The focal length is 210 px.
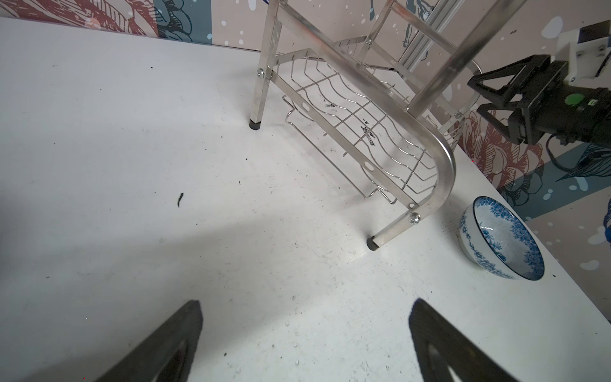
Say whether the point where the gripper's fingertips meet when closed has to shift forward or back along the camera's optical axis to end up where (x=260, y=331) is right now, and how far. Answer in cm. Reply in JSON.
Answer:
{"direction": "forward", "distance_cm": 9.7}

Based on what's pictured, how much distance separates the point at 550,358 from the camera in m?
0.29

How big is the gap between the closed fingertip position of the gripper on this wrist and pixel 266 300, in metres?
0.13

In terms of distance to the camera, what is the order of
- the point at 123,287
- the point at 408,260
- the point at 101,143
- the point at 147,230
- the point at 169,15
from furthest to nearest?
1. the point at 169,15
2. the point at 408,260
3. the point at 101,143
4. the point at 147,230
5. the point at 123,287

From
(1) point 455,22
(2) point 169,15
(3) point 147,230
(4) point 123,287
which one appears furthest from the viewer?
(1) point 455,22

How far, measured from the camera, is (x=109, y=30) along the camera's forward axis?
0.34 metres

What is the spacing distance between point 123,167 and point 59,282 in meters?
0.10

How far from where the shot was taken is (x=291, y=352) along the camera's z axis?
0.19m

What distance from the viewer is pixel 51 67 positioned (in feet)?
0.82

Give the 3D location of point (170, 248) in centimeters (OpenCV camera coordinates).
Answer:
(-12.4, 5.4, 19.9)

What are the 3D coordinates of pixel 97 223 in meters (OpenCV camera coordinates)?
(-0.182, 0.031, 0.189)

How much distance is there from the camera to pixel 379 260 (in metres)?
0.28

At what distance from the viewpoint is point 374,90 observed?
18.3cm

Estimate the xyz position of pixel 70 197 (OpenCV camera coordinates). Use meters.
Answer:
(-0.209, 0.010, 0.191)

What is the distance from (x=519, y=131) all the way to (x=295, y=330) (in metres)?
0.41

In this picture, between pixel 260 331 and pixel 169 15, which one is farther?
pixel 169 15

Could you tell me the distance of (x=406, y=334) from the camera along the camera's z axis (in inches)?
9.35

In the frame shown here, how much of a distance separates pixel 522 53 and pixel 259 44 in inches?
22.53

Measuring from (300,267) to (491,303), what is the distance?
290mm

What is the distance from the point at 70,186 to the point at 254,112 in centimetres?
20.1

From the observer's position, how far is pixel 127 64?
0.29m

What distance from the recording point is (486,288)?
1.044 feet

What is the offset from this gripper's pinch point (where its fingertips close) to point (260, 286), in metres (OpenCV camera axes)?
(-0.042, 0.040, 0.116)

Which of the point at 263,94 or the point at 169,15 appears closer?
the point at 263,94

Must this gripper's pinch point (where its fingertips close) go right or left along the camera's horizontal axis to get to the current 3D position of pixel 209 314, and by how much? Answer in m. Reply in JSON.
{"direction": "left", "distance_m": 0.080}

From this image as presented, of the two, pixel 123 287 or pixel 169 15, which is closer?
pixel 123 287

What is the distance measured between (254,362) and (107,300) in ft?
0.41
